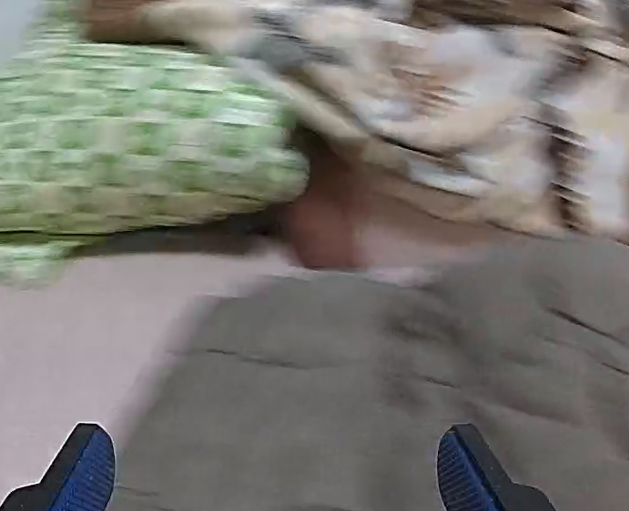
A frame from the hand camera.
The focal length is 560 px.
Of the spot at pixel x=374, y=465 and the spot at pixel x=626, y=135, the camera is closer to the spot at pixel x=374, y=465.
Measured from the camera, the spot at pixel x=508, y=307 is 26.5 centimeters away.
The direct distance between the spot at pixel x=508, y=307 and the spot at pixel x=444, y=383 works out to 5.3 centimeters.
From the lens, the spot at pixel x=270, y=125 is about 55.5 centimeters away.
